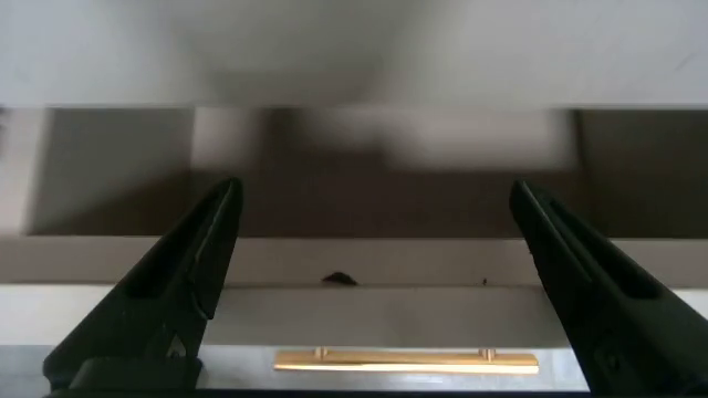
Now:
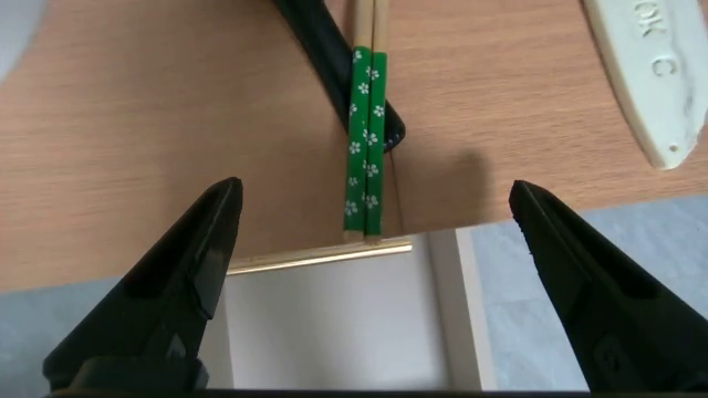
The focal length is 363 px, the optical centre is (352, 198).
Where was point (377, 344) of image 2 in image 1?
out of view
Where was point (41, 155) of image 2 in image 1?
out of view
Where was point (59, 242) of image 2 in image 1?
out of view
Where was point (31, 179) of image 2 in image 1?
out of view
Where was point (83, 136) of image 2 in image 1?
out of view
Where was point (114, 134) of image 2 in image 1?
out of view
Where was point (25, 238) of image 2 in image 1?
out of view
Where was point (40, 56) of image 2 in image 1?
out of view
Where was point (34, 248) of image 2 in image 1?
out of view
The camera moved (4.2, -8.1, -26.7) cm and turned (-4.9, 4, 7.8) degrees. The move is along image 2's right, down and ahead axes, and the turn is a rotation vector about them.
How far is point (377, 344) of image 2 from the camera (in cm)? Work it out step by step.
In image 1: out of view, so can't triangulate
Depth by eye ≈ 53.6 cm
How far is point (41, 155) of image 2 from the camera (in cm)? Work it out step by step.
In image 1: out of view, so can't triangulate
Depth by eye ≈ 16.0 cm
